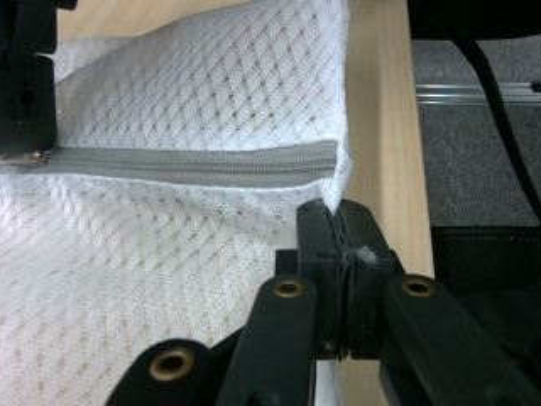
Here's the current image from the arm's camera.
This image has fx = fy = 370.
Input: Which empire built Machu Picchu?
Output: Machu Picchu was built by the Inca Empire.
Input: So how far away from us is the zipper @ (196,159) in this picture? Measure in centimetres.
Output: 15.8cm.
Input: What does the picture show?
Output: A black gripper is pinching the edge of a white mesh fabric item with a grey zipper on a light wooden surface.
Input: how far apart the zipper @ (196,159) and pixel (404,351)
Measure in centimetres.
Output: 11.9cm.
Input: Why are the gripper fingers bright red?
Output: The gripper fingers are actually black, not bright red.
